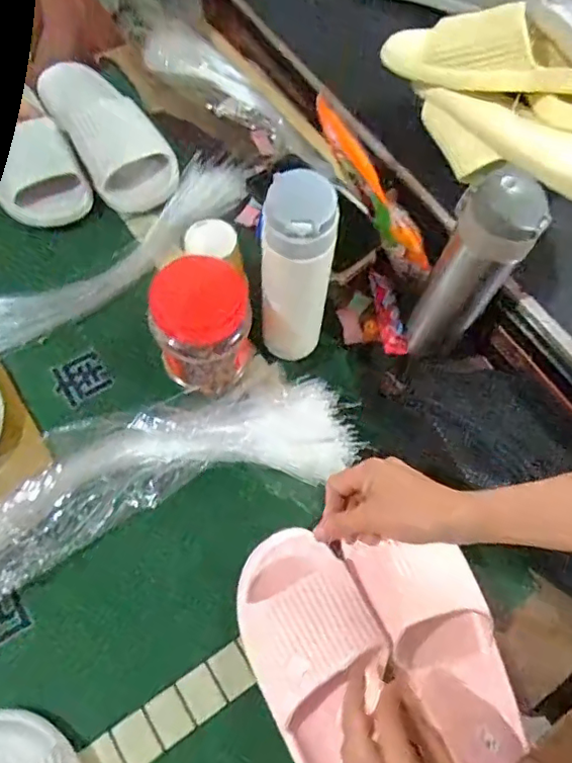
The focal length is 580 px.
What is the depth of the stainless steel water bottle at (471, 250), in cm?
55.5
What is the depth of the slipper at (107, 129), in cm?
74.1
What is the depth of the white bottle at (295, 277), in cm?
54.9
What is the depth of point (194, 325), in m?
0.531
